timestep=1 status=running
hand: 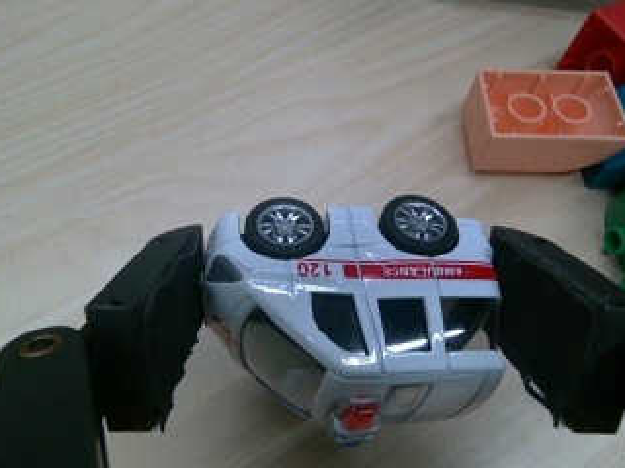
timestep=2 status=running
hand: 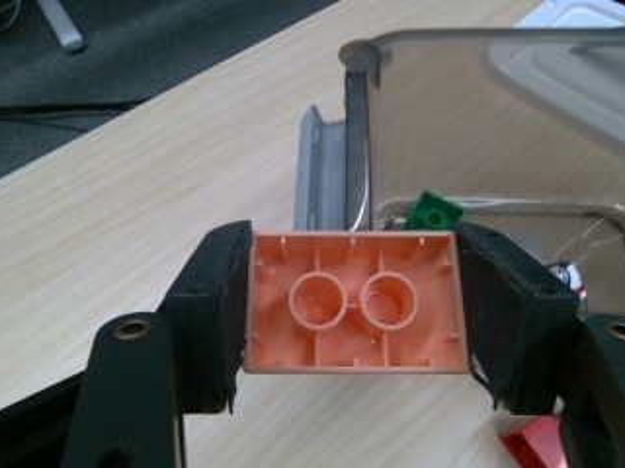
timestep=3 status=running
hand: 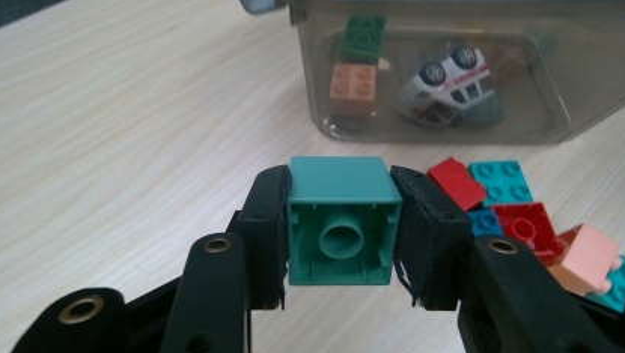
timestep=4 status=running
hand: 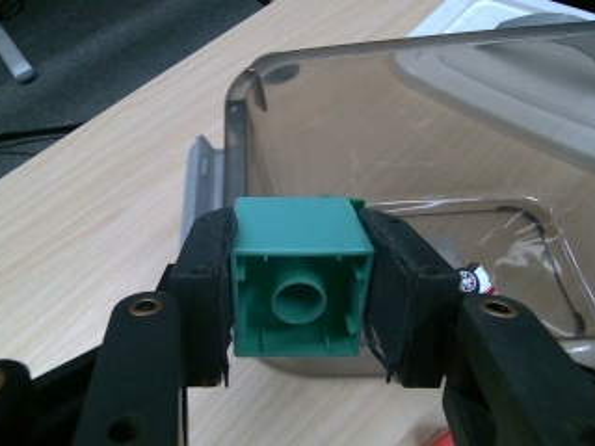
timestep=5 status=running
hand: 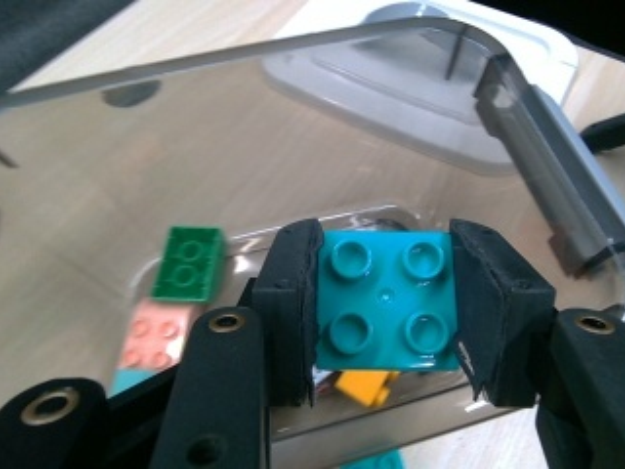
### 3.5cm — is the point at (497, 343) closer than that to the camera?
no

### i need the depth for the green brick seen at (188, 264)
26cm

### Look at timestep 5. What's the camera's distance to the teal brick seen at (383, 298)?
10cm

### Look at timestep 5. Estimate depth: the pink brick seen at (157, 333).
24cm

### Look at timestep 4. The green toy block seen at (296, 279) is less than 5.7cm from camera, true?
no

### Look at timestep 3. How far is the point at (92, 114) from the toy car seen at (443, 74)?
26cm

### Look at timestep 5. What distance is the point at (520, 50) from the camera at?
35cm

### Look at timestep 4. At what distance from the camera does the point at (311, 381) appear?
25cm

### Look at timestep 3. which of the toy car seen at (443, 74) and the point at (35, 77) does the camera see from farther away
the point at (35, 77)

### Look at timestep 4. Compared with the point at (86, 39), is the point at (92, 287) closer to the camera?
yes

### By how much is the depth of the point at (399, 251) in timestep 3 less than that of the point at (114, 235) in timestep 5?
17cm

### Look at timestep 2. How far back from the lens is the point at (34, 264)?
31cm

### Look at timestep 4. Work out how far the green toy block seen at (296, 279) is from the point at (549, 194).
30cm

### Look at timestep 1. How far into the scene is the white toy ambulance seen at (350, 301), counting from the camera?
8cm

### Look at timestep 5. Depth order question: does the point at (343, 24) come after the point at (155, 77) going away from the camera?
yes

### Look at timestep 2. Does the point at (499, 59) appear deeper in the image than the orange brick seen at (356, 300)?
yes

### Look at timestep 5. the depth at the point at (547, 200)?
16cm

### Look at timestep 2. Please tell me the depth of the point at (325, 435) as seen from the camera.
24cm

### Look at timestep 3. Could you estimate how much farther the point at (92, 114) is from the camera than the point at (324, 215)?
17cm

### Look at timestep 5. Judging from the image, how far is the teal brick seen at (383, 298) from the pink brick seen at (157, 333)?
18cm

